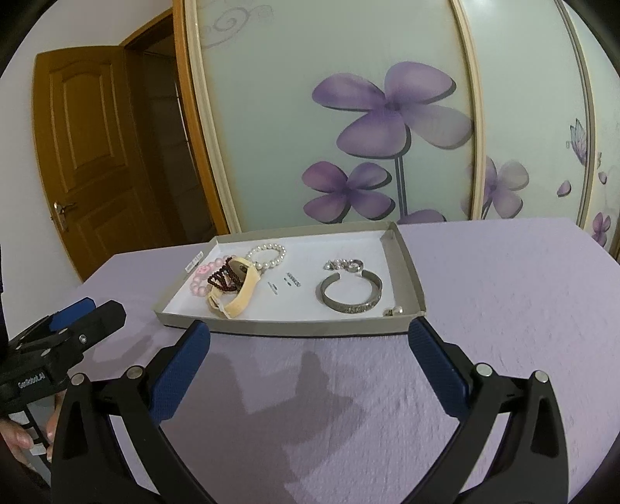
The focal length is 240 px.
Q1. Estimate how far from the lens the table stand sliding panels @ column 349, row 116 is. Use cm.
A1. 58.0

Q2. Which has more distance from the camera: the shallow cardboard tray @ column 405, row 268 or the surface at column 407, row 78?
A2. surface at column 407, row 78

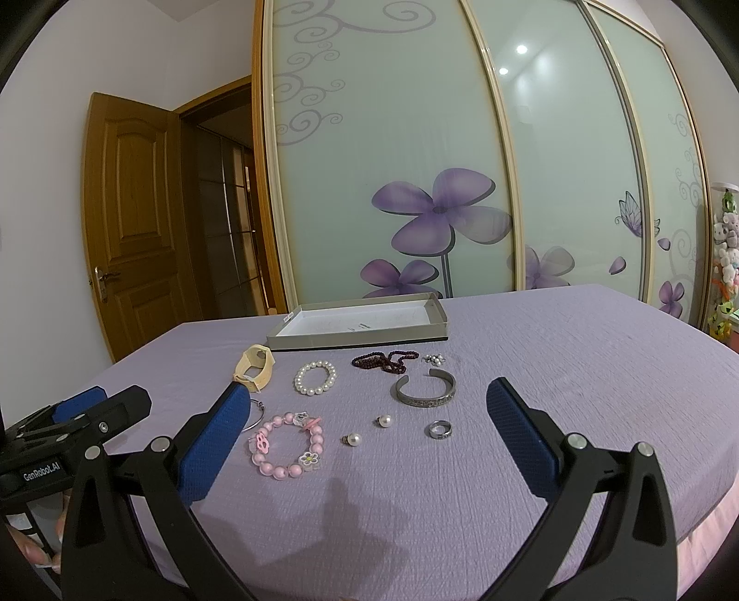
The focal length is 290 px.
Q3. Estimate how far from the lens the engraved grey metal cuff @ column 425, row 393 is. Use cm.
A3. 29.8

Q4. Which has more distance from the camera: the surface at column 381, row 264 or the surface at column 467, row 368?
A4. surface at column 381, row 264

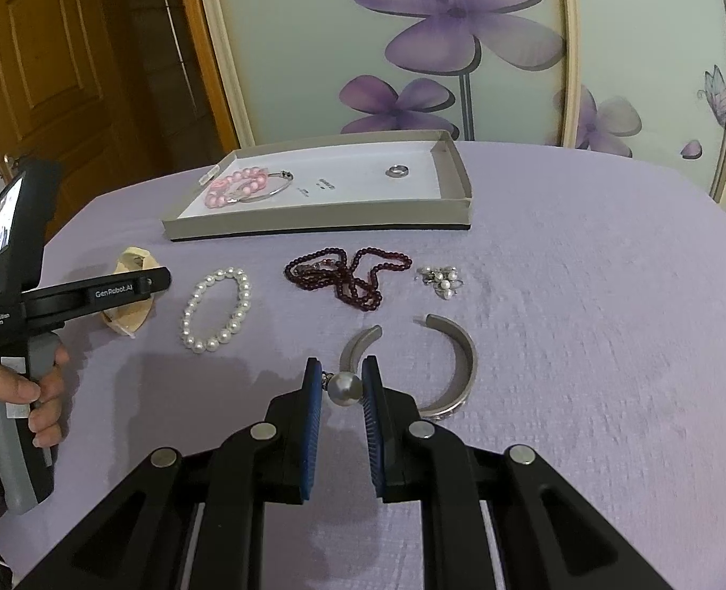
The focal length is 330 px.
Q5. Estimate how far from the lens the grey pearl bead @ column 344, row 387 is. Use cm.
A5. 11.8

Q6. Which has more distance from the camera: the open silver cuff @ column 428, row 366 or the surface at column 558, row 253?
A6. surface at column 558, row 253

